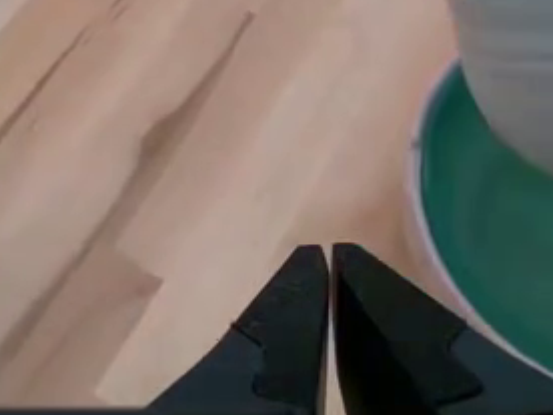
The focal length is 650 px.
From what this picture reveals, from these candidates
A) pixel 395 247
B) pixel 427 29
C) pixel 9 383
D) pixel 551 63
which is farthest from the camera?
pixel 427 29

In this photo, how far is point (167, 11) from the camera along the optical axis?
0.409 meters

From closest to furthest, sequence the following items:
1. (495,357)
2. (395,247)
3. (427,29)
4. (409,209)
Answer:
(495,357), (409,209), (395,247), (427,29)

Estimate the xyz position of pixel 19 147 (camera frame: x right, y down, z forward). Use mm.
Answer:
(-149, -35, 371)

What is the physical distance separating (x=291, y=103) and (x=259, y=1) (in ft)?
0.257

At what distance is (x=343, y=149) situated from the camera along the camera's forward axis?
381 millimetres

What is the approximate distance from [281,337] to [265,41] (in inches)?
13.94

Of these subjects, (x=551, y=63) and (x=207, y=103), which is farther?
(x=207, y=103)

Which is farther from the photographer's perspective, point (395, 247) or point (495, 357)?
point (395, 247)

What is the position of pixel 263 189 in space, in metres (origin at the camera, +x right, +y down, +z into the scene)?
(-0.008, -0.011, 0.370)

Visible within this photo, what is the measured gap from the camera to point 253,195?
369 millimetres

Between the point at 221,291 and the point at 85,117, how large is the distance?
5.21 inches

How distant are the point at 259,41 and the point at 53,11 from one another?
133 millimetres

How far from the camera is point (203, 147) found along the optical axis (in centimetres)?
37.7

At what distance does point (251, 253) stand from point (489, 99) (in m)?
0.185

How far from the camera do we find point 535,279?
313 mm

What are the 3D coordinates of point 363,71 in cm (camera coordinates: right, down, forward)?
(5.4, -8.5, 40.1)

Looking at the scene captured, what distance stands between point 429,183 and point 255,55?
0.164m

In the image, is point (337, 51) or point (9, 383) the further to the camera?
point (337, 51)

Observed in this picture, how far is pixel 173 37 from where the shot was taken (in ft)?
1.319

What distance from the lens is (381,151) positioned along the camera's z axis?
38.2cm

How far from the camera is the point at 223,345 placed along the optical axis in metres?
0.070

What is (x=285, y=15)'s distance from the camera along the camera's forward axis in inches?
16.25
